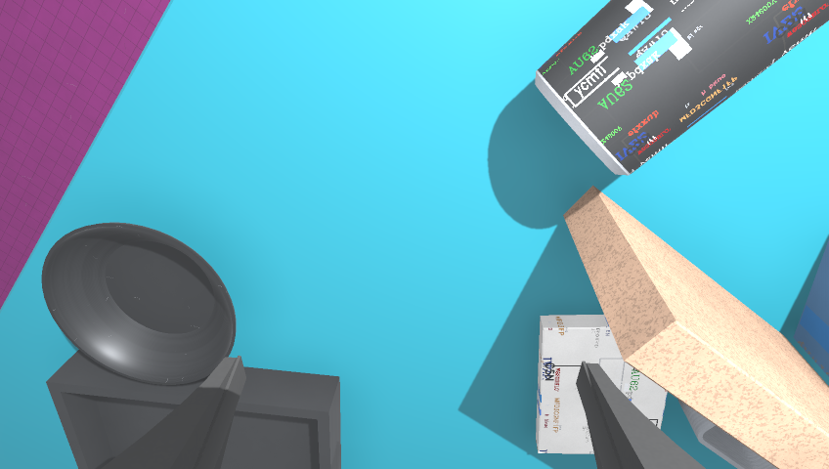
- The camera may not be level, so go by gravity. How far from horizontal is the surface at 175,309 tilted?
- 0 degrees
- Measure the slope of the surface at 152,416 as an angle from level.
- 0 degrees
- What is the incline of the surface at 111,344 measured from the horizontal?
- 48 degrees
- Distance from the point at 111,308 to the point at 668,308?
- 34 cm
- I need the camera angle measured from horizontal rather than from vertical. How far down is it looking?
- 62 degrees
